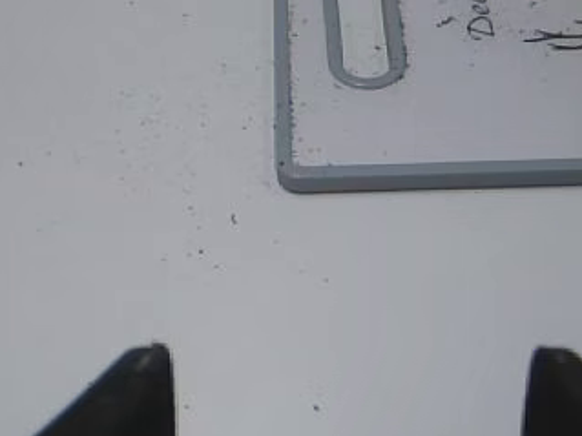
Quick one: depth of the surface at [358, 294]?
15.1 inches.

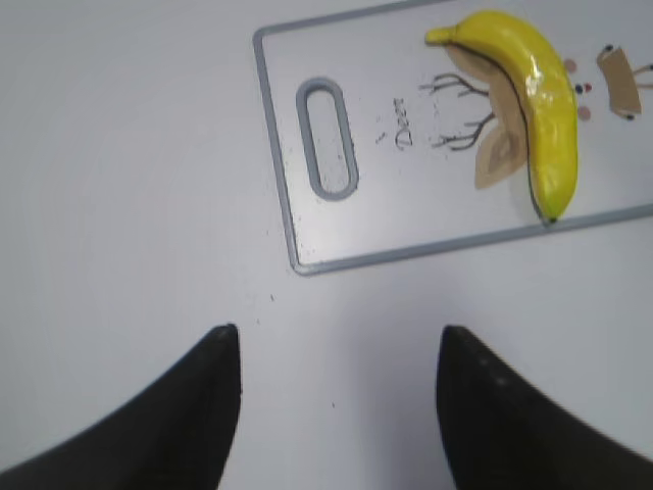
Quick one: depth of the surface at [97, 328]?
16.4 inches.

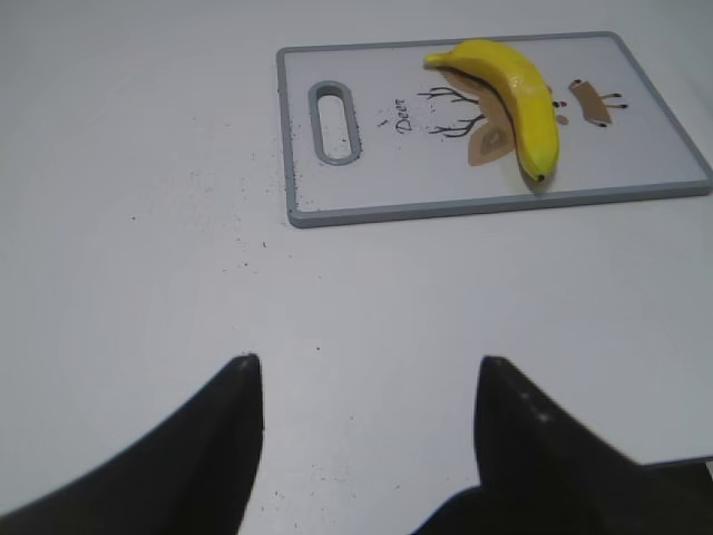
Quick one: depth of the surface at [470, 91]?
20.6 inches.

